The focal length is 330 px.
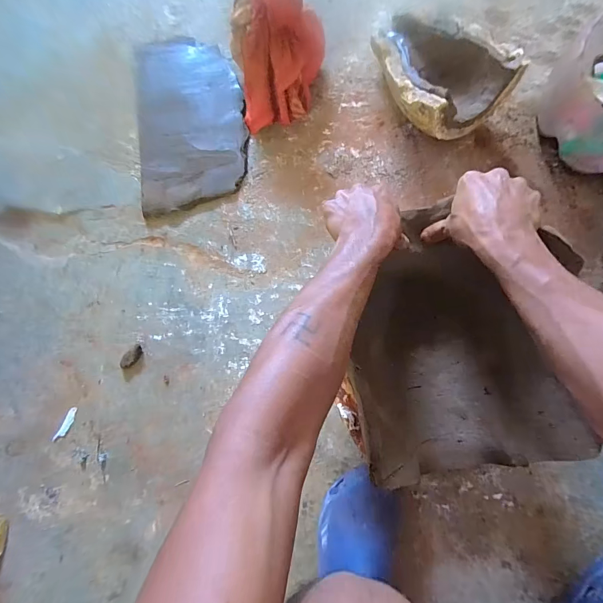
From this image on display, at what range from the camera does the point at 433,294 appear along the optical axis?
0.527m

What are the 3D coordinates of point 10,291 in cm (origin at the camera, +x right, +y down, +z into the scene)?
(-53.2, -1.8, 61.1)

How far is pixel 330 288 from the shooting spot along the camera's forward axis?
1.007 ft

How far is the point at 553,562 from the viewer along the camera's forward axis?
48.3 centimetres

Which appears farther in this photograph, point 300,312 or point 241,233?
point 241,233

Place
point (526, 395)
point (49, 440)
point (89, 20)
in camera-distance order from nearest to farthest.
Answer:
point (526, 395) → point (49, 440) → point (89, 20)

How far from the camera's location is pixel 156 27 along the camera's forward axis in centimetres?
66.6

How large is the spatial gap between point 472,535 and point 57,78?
1.092 metres

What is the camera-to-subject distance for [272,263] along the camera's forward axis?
593 millimetres

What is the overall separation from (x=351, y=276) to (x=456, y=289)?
0.898 ft

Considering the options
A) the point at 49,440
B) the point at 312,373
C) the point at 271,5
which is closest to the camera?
the point at 312,373

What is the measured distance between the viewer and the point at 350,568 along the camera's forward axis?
0.450m

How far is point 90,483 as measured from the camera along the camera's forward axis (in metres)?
0.547

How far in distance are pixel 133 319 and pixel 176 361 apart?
11.0 centimetres

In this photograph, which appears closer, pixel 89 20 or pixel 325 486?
pixel 325 486

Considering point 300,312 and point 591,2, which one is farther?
point 591,2

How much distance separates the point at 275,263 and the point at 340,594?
0.479 metres

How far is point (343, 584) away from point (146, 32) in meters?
0.899

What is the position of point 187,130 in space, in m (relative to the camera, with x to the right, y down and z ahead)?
(-0.213, -0.320, 0.623)

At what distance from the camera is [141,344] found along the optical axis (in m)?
0.580

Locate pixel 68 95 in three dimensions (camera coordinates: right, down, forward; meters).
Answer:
(-0.457, -0.406, 0.657)

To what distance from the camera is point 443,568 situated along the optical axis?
0.492 metres

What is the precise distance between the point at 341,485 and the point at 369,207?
1.291ft
